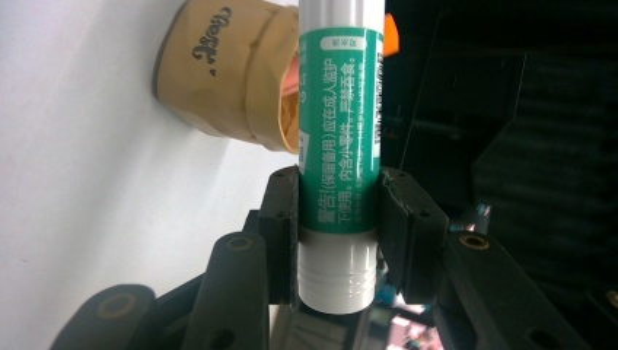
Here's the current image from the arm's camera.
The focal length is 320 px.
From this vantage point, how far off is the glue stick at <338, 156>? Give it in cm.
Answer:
9 centimeters
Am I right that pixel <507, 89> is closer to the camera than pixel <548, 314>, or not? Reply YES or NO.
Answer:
NO
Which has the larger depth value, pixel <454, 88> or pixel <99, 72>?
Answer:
pixel <454, 88>
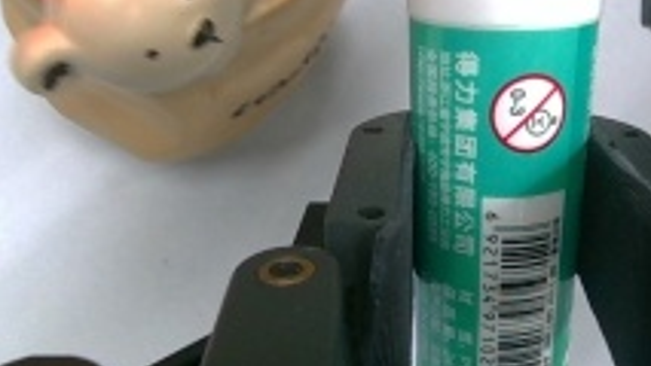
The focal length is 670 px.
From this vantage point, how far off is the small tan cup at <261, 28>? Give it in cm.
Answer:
13 centimeters
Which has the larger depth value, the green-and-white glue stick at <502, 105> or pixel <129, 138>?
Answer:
pixel <129, 138>
